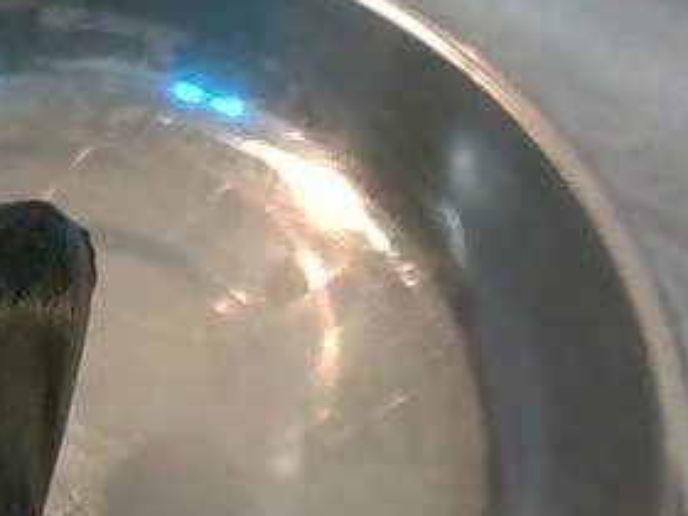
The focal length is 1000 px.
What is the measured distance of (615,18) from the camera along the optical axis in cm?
22.0

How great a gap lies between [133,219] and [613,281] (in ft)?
0.244

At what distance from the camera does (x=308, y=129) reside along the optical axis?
16.7 centimetres

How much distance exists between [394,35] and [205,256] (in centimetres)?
4.7

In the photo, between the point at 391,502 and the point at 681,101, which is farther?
the point at 681,101

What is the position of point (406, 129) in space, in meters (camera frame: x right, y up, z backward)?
(0.010, 0.021, -0.161)

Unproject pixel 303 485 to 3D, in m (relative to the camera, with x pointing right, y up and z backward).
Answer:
(-0.005, -0.030, -0.134)

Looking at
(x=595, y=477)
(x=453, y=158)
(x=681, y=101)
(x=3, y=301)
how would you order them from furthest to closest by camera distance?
1. (x=681, y=101)
2. (x=453, y=158)
3. (x=595, y=477)
4. (x=3, y=301)

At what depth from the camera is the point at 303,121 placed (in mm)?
167

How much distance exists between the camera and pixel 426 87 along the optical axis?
0.159 metres

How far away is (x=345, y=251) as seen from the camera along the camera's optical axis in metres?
0.160

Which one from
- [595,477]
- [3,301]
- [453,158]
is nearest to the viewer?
[3,301]

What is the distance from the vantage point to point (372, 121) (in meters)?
0.163

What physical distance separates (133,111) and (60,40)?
0.056 feet

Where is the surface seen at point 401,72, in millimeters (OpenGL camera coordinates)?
(9, 30, -161)

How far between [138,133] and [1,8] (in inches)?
1.19

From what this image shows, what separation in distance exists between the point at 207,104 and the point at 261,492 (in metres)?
0.069

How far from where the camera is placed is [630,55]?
0.698 ft

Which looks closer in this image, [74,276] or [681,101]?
[74,276]

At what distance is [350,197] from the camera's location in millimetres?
164

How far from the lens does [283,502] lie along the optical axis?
0.132 meters

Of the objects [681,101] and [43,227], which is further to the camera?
[681,101]

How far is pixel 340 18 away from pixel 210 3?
0.022 meters
